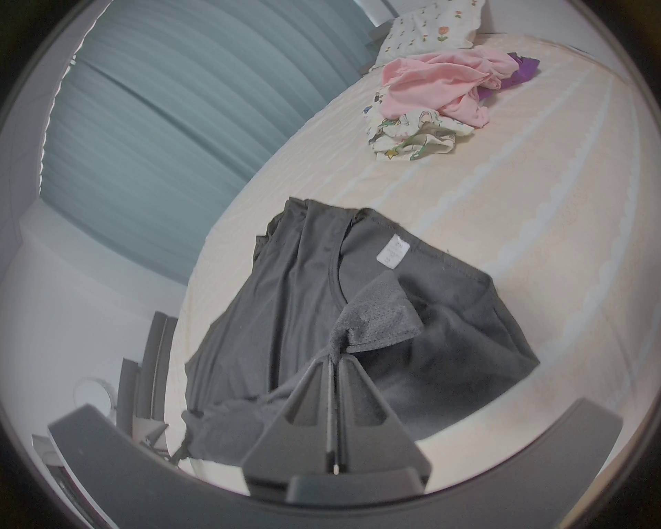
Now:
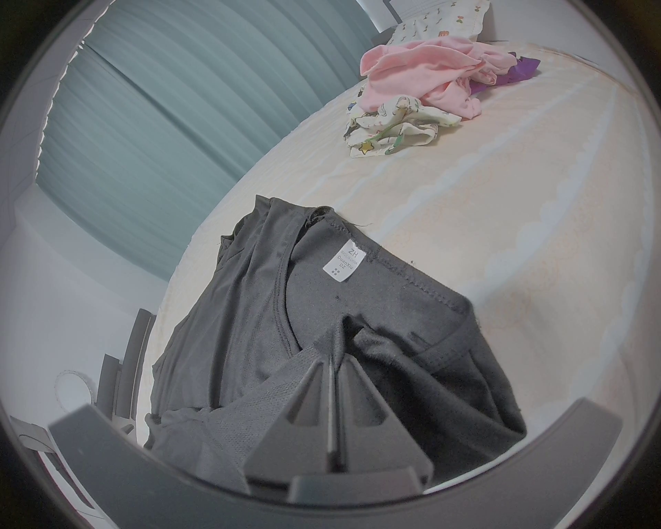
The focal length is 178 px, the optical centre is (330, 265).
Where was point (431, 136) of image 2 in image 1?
[450, 147]
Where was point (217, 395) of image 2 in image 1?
[276, 379]
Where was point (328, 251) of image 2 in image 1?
[374, 245]
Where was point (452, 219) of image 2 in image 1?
[472, 217]
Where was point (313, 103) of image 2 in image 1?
[315, 100]
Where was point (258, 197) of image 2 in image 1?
[292, 199]
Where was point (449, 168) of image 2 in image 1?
[467, 175]
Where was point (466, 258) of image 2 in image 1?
[484, 246]
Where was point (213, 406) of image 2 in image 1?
[271, 391]
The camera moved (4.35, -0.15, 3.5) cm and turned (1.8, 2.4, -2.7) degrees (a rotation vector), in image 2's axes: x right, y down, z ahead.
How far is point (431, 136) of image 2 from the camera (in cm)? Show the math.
In image 1: (450, 147)
Lens distortion: too large to triangulate
Depth ≈ 14.0 cm
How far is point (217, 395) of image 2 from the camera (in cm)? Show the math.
In image 1: (276, 379)
Lens distortion: too large to triangulate
Depth ≈ 14.5 cm
